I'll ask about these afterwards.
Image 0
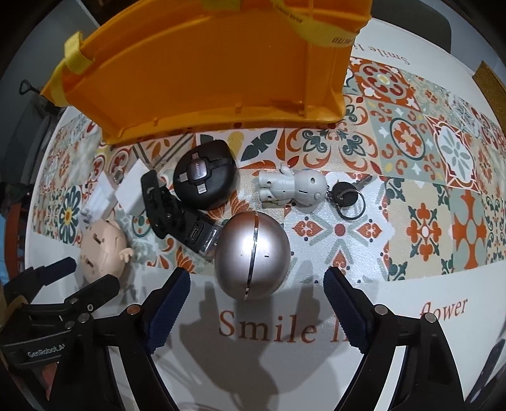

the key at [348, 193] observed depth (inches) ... 6
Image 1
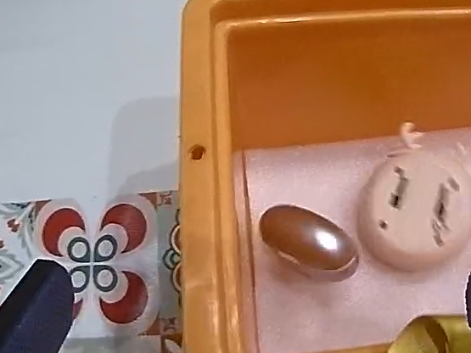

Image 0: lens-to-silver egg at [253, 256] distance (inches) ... 5
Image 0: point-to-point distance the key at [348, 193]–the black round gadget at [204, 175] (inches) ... 4
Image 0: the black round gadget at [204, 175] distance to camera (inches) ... 6
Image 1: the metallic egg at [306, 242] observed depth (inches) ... 11
